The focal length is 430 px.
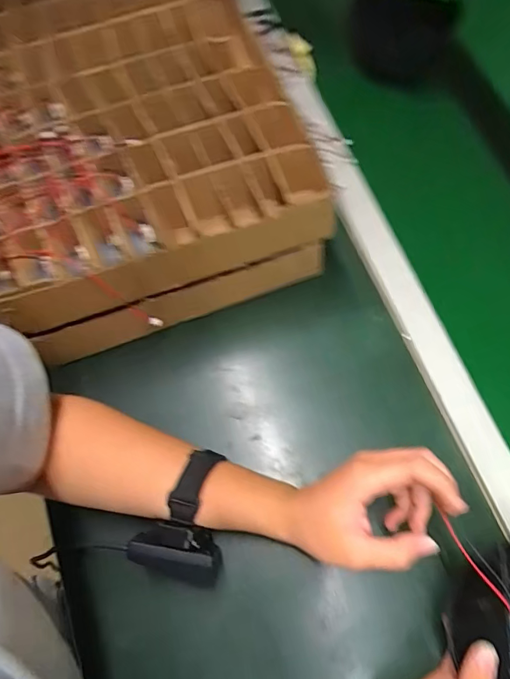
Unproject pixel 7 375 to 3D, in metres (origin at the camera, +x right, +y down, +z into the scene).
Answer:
(-0.164, 0.030, 0.316)

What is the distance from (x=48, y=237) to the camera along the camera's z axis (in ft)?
1.349

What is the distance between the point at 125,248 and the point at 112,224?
22mm

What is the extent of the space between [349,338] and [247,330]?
111mm

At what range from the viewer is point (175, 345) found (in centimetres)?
48.5

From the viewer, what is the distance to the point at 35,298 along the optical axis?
393mm

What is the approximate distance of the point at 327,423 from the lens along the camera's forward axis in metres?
0.420

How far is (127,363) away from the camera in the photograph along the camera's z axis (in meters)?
0.477

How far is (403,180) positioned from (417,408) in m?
0.413

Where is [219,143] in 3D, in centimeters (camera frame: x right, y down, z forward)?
(-2.7, -17.3, 45.7)

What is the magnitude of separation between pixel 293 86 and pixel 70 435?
0.513m

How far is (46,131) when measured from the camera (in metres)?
0.459

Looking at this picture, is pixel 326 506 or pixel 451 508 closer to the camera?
pixel 451 508

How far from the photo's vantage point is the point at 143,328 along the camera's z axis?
1.522ft

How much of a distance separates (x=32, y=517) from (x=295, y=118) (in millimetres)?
567

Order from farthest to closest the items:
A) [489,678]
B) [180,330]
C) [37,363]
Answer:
[180,330] → [37,363] → [489,678]

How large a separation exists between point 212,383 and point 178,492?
137 millimetres

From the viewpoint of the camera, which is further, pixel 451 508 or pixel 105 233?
pixel 105 233

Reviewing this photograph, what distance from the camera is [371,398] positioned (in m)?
0.423

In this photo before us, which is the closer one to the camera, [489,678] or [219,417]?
[489,678]

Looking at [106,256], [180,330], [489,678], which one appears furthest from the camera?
[180,330]

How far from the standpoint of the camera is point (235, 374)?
0.458 meters

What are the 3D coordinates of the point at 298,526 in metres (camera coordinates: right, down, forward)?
(0.035, 0.149, 0.315)
